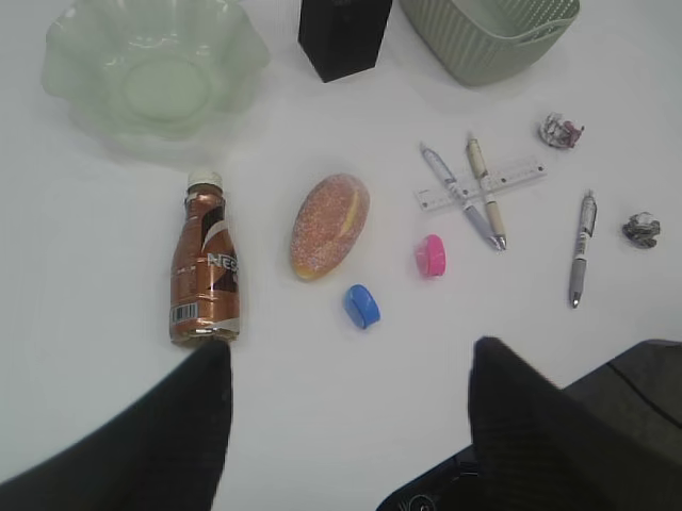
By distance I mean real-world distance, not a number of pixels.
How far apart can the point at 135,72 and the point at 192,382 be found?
56.8cm

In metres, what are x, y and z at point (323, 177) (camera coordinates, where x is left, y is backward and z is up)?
(0.020, -0.564, 0.066)

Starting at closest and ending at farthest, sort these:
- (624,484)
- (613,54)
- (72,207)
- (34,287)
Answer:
(624,484)
(34,287)
(72,207)
(613,54)

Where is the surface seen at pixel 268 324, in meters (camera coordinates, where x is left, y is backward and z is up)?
(0.069, -0.488, -0.080)

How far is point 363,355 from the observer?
19.27 inches

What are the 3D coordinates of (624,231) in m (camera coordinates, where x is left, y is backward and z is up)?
(-0.316, -0.590, 0.008)

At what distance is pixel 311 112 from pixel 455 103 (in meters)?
0.176

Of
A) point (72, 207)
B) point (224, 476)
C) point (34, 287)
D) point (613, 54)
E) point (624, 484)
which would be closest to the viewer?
point (624, 484)

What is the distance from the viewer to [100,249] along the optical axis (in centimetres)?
49.6

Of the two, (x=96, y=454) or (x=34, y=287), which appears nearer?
(x=96, y=454)

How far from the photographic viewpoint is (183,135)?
556 mm

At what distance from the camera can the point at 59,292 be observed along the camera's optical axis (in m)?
0.474

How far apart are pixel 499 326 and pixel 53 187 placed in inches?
18.03

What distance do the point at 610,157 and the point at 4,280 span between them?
655 mm

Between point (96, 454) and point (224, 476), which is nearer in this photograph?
point (96, 454)

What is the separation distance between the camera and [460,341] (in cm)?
50.9

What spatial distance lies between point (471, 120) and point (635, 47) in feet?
0.943

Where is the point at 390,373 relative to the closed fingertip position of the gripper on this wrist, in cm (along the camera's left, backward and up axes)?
(-4.3, -36.6, -9.3)

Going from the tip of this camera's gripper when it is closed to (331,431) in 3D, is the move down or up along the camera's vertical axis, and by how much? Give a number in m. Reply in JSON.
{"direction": "down", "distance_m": 0.137}

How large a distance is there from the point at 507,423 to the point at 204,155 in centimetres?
50.5

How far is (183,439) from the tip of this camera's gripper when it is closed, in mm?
42

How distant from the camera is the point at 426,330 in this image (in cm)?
50.9

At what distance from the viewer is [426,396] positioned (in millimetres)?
482

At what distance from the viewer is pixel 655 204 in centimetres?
61.2

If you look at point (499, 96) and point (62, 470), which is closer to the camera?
point (62, 470)

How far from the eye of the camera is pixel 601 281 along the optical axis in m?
0.560

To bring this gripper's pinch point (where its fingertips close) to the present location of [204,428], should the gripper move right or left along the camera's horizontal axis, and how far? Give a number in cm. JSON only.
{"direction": "left", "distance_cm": 2.8}
